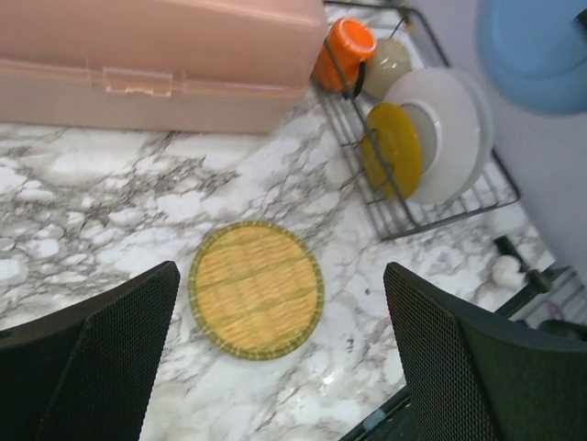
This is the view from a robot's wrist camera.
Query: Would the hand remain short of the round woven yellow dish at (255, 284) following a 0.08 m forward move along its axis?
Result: Yes
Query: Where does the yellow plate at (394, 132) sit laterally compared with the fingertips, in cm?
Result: 14.7 cm right
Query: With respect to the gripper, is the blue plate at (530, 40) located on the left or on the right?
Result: Right
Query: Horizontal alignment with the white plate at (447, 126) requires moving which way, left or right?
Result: Right
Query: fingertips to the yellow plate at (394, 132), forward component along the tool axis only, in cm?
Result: 34.6 cm
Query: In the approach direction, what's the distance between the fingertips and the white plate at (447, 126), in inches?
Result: 12.4 in
